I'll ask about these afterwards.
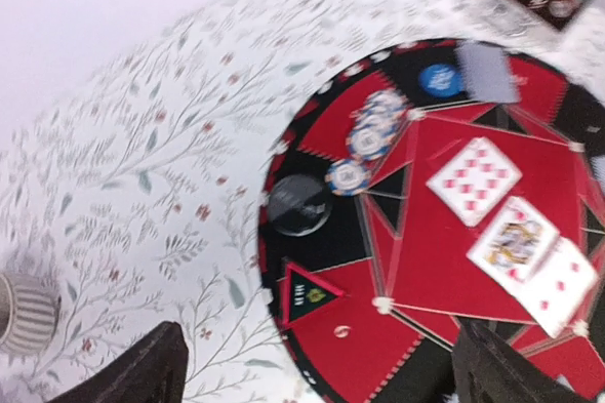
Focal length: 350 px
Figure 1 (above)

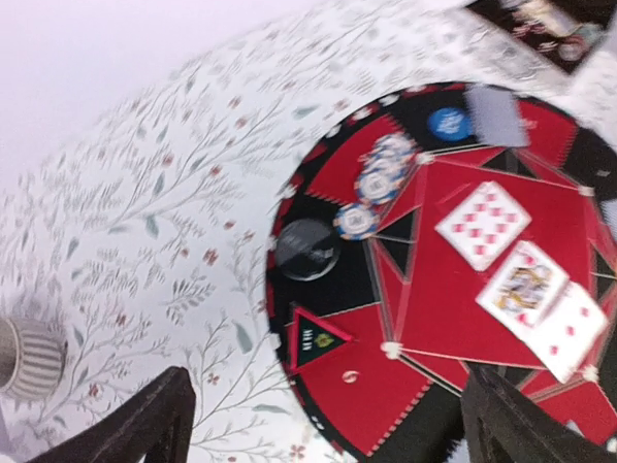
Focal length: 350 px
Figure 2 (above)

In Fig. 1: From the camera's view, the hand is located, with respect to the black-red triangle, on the left.
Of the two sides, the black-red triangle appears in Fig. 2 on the right.
